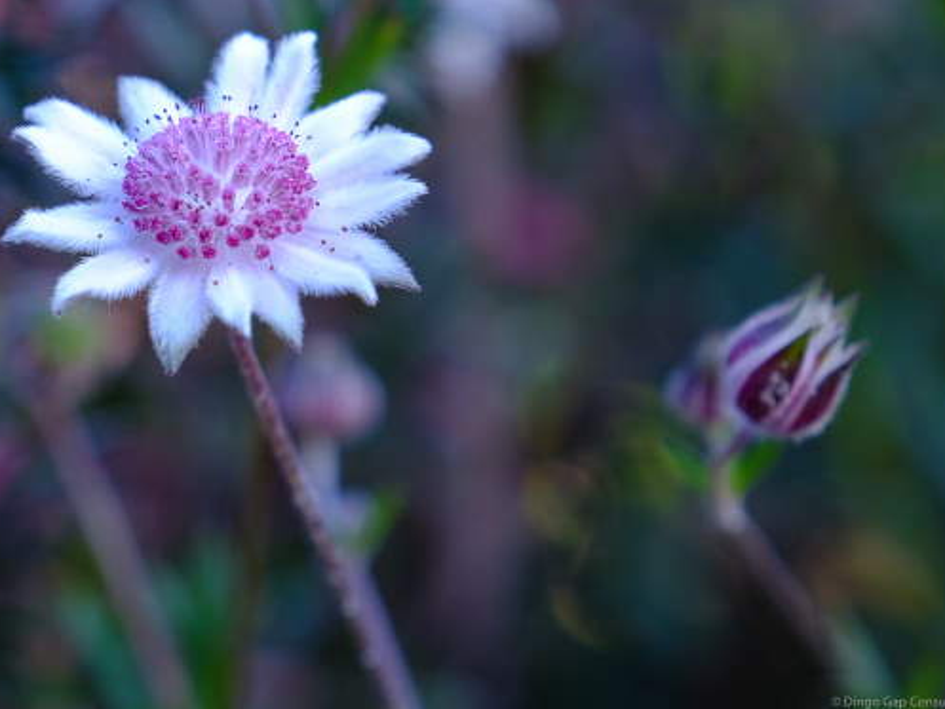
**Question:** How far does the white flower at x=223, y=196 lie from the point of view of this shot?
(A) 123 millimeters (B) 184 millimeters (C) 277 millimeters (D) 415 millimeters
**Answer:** A

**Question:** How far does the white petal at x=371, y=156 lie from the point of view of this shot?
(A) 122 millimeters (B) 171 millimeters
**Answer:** A

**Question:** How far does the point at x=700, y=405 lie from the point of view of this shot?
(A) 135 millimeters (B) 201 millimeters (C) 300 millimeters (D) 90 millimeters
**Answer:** A

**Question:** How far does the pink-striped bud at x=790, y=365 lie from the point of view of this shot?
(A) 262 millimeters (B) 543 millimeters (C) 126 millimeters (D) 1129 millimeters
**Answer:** C

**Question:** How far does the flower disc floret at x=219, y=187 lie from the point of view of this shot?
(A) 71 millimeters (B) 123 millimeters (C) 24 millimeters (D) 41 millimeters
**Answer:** B

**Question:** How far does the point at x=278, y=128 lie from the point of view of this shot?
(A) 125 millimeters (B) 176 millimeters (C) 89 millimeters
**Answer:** A

